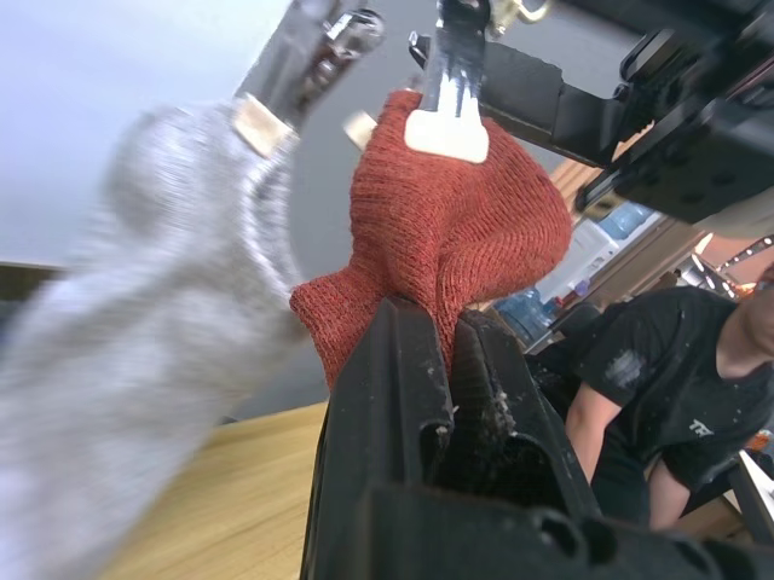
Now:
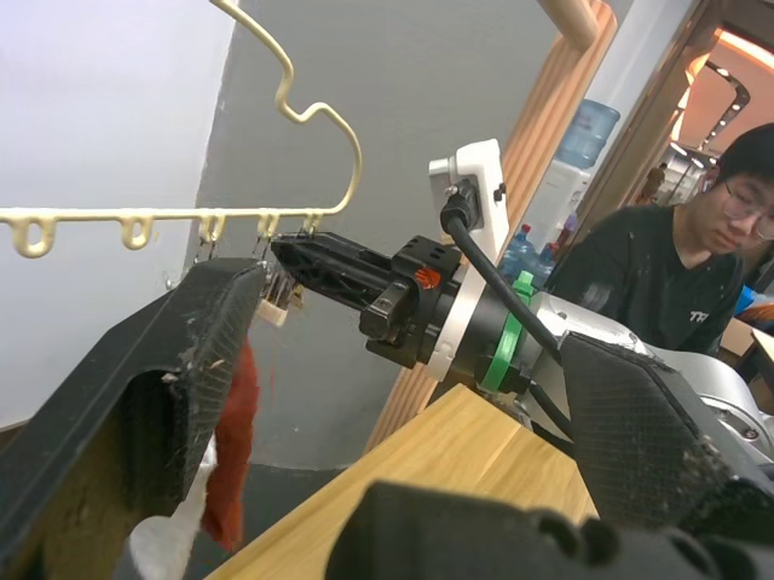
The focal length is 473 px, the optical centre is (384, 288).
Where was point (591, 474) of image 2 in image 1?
on the gripper
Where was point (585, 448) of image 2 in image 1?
on the gripper
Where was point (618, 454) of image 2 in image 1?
on the gripper
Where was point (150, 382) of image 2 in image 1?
on the gripper
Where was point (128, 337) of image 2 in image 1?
on the gripper
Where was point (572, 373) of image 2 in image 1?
on the gripper
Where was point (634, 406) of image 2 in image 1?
on the gripper
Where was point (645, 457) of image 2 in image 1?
on the gripper
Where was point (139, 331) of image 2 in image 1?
on the gripper
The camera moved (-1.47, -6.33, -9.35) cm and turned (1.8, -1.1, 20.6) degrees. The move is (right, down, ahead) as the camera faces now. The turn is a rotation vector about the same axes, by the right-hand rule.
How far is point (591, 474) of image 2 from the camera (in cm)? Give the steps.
Same point in image 1: it moves with the camera, so can't triangulate
Depth by eye ≈ 8.9 cm
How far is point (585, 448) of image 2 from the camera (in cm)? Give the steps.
Same point in image 1: it moves with the camera, so can't triangulate
Depth by eye ≈ 9.3 cm
